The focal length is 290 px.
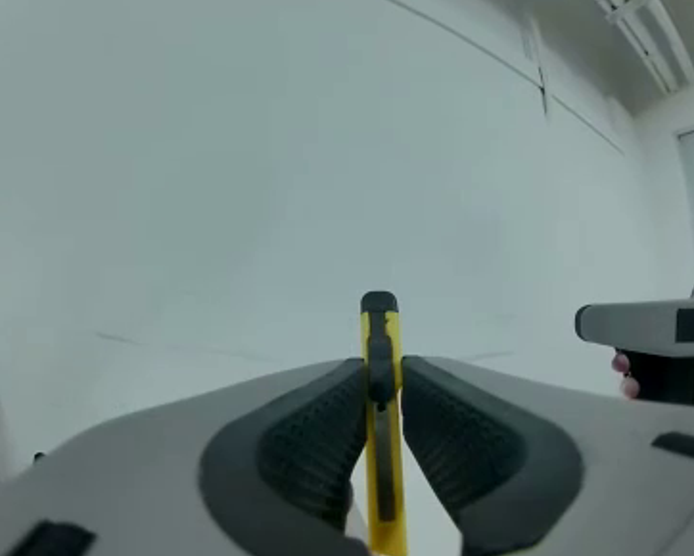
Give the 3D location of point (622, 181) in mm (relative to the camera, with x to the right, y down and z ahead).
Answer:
(1536, -476, 1137)

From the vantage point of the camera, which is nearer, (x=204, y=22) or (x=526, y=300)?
(x=204, y=22)

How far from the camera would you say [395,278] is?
67.4 cm

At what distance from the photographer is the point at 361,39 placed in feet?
2.071

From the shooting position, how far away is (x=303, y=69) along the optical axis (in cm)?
58.7

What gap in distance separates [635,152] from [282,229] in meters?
2.296

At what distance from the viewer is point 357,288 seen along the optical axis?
0.644m

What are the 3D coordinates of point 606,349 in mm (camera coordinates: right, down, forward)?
(1144, 382, 1021)

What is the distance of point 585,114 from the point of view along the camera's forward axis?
103.2 cm

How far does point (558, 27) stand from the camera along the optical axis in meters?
1.049

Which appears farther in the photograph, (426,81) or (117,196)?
(426,81)

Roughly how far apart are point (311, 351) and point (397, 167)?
1.562 ft

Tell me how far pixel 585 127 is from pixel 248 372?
170.6cm

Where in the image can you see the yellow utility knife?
(380, 486)

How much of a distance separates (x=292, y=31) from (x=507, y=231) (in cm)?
84.0

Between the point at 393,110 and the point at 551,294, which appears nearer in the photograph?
the point at 393,110

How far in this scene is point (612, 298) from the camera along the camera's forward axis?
103.9 centimetres

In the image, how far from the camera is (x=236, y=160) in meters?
0.552
